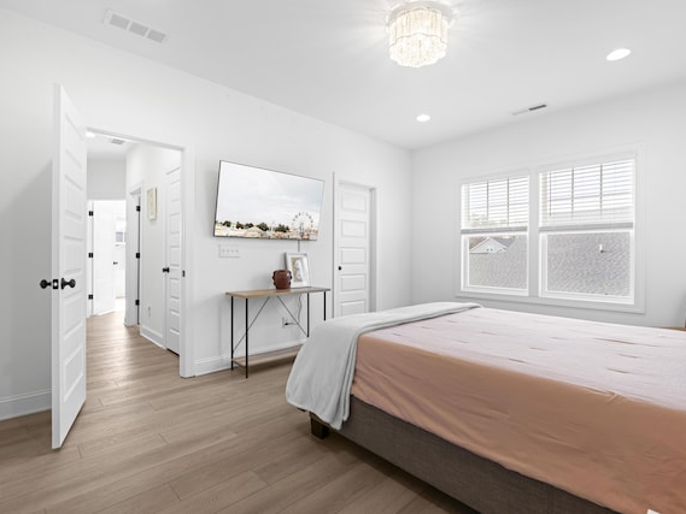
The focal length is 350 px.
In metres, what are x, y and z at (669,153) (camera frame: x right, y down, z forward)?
(3.18, -1.01, 3.38)

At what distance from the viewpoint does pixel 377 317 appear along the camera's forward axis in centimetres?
239

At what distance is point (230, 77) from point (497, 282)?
3.98 m

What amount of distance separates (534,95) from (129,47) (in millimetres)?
3829

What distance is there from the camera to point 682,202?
10.9 feet

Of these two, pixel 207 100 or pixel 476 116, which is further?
pixel 476 116

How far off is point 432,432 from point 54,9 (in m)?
3.58

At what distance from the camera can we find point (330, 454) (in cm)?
203

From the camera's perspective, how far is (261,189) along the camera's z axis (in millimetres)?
3743

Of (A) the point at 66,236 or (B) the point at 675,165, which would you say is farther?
(B) the point at 675,165

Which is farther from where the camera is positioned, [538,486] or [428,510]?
[428,510]

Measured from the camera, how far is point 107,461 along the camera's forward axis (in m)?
1.95

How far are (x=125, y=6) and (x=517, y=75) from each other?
3213 mm

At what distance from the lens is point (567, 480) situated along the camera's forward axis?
119cm

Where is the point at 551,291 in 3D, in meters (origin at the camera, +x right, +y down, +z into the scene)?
(2.51, 0.42, 4.18)

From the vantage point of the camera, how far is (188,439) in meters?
2.19

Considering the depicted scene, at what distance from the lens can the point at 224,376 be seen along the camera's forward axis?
11.0 feet

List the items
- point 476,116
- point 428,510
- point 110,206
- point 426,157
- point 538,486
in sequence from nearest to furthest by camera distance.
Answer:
point 538,486 < point 428,510 < point 476,116 < point 426,157 < point 110,206

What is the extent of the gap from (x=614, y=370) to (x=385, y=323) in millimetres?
1159

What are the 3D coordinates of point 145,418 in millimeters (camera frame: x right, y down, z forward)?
(-1394, 1139, 2471)

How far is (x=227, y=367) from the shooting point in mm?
3548

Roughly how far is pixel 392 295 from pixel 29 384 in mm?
4136

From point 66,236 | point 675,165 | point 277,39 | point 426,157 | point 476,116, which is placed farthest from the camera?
point 426,157
